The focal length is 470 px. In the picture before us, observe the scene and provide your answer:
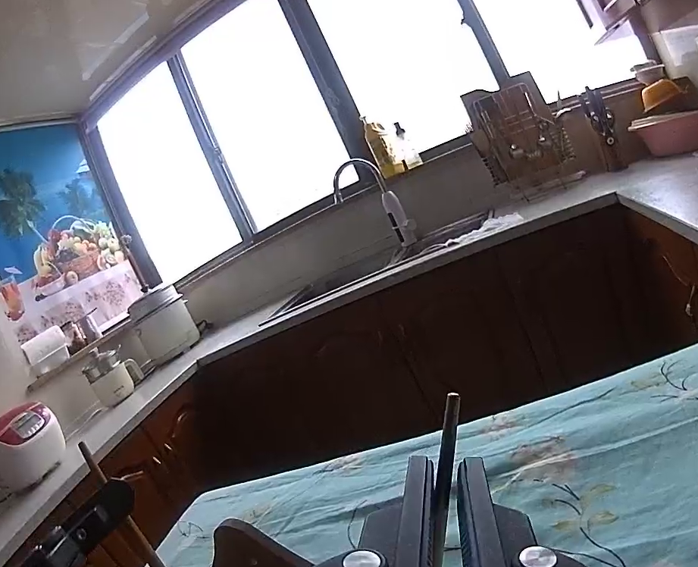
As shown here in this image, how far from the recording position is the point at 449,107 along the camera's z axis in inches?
70.46

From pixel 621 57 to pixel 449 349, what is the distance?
1401 millimetres

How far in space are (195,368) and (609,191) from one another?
1.395 m

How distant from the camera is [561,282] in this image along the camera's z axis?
113.5cm

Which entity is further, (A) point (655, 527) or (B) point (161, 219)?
(B) point (161, 219)

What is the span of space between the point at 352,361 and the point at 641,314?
33.43 inches

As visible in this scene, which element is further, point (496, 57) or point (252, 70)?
point (252, 70)

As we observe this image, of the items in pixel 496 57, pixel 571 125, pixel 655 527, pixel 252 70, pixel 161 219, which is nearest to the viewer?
pixel 655 527

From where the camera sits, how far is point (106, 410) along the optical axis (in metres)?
1.568

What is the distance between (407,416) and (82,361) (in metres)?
1.317

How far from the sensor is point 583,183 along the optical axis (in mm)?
1310

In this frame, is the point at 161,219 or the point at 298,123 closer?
the point at 298,123

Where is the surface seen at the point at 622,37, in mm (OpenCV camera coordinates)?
(1038, -1061, 1480)

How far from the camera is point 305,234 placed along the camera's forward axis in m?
1.965

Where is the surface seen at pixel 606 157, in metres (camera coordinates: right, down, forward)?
(0.818, -0.443, 1.330)

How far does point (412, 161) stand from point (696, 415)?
1.561 meters

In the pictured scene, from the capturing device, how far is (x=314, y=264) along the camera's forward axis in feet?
6.524

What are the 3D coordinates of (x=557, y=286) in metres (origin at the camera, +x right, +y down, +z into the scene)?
(0.543, -0.002, 1.142)

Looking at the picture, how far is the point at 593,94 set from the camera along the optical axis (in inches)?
51.07

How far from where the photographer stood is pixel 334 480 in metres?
0.484

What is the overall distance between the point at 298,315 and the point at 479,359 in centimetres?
54.5

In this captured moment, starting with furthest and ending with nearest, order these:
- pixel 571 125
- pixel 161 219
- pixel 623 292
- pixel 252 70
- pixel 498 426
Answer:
1. pixel 161 219
2. pixel 252 70
3. pixel 571 125
4. pixel 623 292
5. pixel 498 426

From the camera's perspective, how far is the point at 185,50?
2.036 meters
